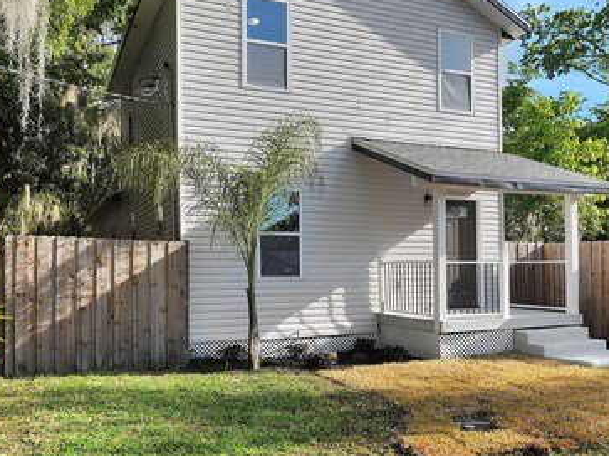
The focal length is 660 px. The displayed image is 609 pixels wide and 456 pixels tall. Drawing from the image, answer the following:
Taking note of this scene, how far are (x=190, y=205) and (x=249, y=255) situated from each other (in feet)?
4.34

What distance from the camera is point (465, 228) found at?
1095cm

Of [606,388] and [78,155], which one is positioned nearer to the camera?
[606,388]

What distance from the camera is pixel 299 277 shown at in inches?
380

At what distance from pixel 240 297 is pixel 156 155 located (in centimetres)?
236

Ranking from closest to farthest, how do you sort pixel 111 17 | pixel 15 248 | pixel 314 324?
pixel 15 248
pixel 314 324
pixel 111 17

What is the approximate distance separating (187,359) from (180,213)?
76.6 inches

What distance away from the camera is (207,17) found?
925cm

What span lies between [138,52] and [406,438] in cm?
946

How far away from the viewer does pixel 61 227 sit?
18786mm

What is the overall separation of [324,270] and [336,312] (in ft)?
2.16

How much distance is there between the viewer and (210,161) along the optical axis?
329 inches

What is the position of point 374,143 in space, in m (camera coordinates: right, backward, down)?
(1.10, -10.10, -1.31)

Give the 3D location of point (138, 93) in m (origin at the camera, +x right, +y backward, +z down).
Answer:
(-3.11, -12.61, -2.56)

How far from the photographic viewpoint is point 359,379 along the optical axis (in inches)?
292

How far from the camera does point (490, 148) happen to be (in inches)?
443

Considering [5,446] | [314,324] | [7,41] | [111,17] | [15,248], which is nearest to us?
[5,446]

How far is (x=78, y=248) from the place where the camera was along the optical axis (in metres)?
8.34

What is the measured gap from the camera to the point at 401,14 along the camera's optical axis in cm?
1056

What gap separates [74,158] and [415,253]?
9.82m

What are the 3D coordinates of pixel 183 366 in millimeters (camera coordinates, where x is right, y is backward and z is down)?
(-1551, -8801, 1790)

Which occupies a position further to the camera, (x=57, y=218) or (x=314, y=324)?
(x=57, y=218)
